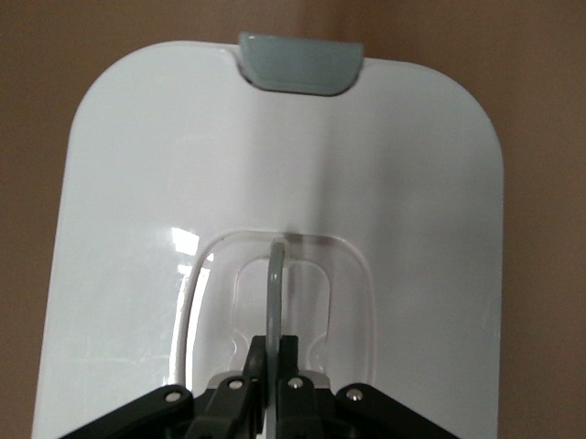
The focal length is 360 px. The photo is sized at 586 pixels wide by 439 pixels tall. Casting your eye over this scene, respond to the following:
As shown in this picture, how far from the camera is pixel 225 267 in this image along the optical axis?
8.47 inches

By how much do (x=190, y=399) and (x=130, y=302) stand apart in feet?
0.383

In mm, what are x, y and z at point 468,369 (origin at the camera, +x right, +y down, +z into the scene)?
(103, 87, 210)

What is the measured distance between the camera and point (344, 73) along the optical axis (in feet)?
0.730

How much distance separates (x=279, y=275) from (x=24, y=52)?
1.101 ft

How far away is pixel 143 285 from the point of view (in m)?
0.211

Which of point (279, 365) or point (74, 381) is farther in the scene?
point (74, 381)

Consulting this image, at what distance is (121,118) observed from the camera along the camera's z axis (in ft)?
0.720

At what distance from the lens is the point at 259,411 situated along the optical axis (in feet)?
0.423

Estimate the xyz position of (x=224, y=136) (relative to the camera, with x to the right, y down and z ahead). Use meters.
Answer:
(-0.044, -0.054, 0.221)

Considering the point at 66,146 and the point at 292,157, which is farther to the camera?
the point at 66,146

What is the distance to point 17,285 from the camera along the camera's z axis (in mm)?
312

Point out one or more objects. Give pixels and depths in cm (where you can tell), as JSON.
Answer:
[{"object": "clear handle", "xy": [275, 279]}, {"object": "lid", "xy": [137, 229], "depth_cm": 21.5}]

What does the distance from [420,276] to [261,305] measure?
99 mm

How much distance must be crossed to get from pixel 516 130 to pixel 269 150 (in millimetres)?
266

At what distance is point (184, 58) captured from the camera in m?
0.224

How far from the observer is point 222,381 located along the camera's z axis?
0.393 ft

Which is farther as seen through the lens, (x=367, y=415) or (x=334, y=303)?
(x=334, y=303)
